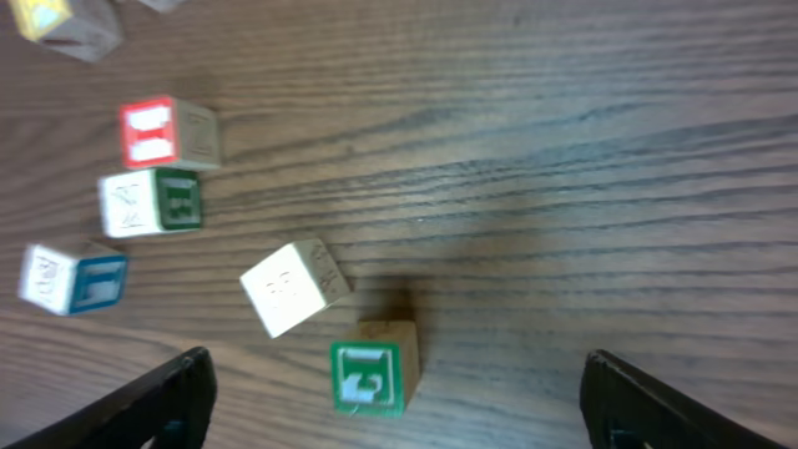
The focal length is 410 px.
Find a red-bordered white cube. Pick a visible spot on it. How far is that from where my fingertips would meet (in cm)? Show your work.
Where the fingertips would meet: pixel (394, 371), depth ≈ 9.5 cm
Red-bordered white cube: pixel (170, 129), depth ≈ 17.9 cm
Ahead = object depth - fingertip depth = 17.9 - 9.5 = 8.4 cm
Right of the fingertips ≈ -10.0 cm
Down from the fingertips ≈ -7.7 cm
Straight-line distance = √(ahead² + right² + down²) = √(8.4² + (-10.0)² + (-7.7)²) = 15.2 cm
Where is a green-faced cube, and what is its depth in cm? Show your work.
Pixel: (151, 201)
Edges: (147, 170), (154, 233)
Apparent span = √((154 - 147)² + (233 - 170)²) = 63 px
Real span ≈ 2.9 cm
Depth = focal length × real span / apparent span = 410 × 2.9 / 63 = 18.9 cm
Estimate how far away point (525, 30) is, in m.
0.168
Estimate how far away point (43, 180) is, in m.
0.242
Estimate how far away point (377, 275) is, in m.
0.188
